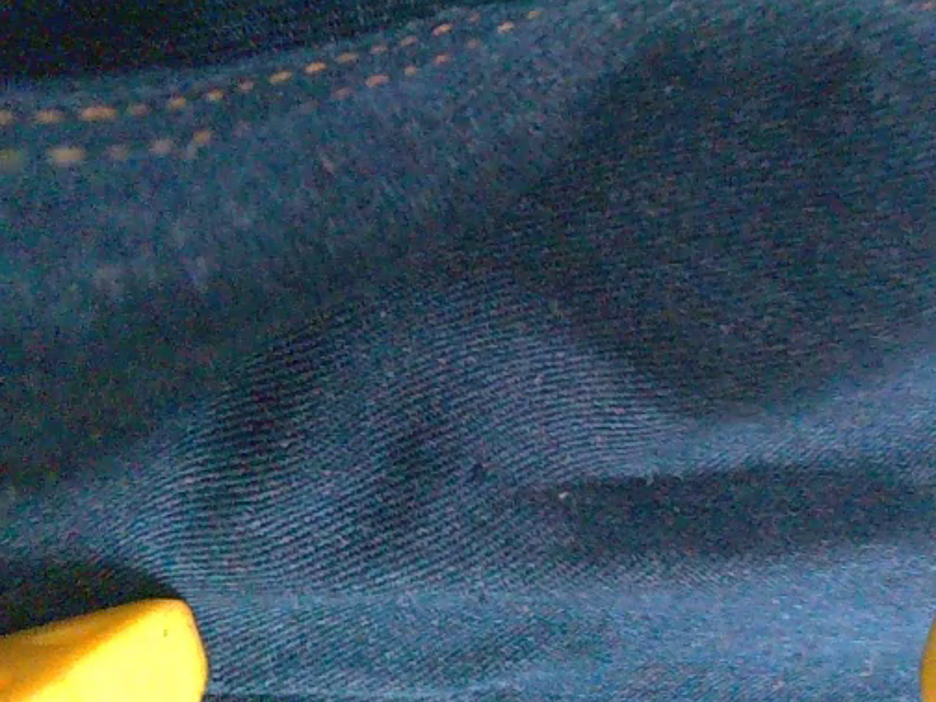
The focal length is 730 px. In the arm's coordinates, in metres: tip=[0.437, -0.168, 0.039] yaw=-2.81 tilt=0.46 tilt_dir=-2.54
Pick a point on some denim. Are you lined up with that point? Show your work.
Denim: pixel (571, 325)
Going straight down, the gripper lands at: (534, 606)
Gap right in the picture ≈ 0.008 m
Gap up in the picture ≈ 0.038 m
Picture right, in the arm's axes = (cos(yaw), sin(yaw)) = (cos(-2.81), sin(-2.81)) = (-0.946, -0.326)
Picture up, in the arm's axes = (-sin(yaw), cos(yaw)) = (0.326, -0.946)
Move = gap right × picture right + gap up × picture up = 0.008 × (-0.946, -0.326) + 0.038 × (0.326, -0.946) = (0.005, -0.039) m
Target = tip + move = (0.437, -0.168) + (0.005, -0.039) = (0.442, -0.207) m
Distance to move = √(0.005² + (-0.039)²) = 0.039 m
Lined up (within 0.02 m)? 0.039 ≥ 0.02, so no
